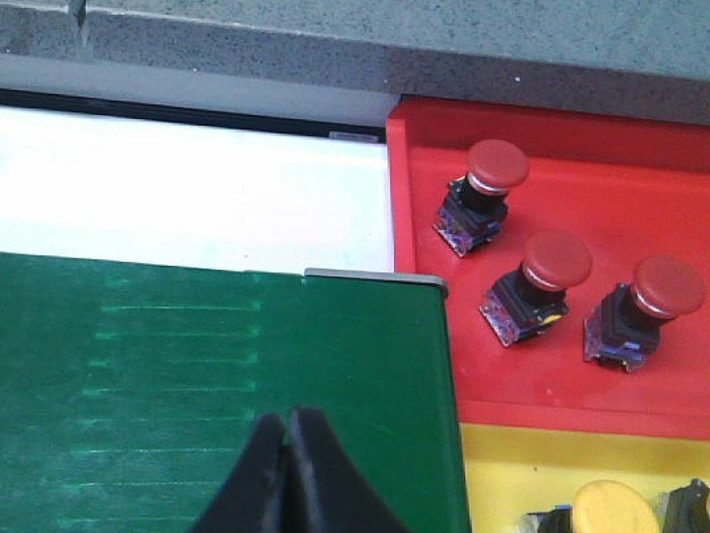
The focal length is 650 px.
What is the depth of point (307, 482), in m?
0.09
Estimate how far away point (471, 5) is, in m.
0.45
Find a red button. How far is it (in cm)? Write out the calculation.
Pixel: (496, 162)
Edges: (468, 164), (528, 164)
Size in the image = 528 − 468 = 60 px
Physical size ≈ 3.5 cm
Depth = focal length × physical size / size in the image = 650 × 3.5 / 60 = 37.9 cm
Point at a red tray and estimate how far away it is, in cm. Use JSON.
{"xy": [618, 181], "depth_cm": 50.1}
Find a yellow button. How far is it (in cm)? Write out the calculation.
Pixel: (614, 524)
Edges: (571, 525), (659, 525)
Size in the image = 659 − 571 = 88 px
Physical size ≈ 3.8 cm
Depth = focal length × physical size / size in the image = 650 × 3.8 / 88 = 28.1 cm
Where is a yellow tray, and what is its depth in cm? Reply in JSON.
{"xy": [522, 471], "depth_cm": 37.1}
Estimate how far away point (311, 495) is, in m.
0.08
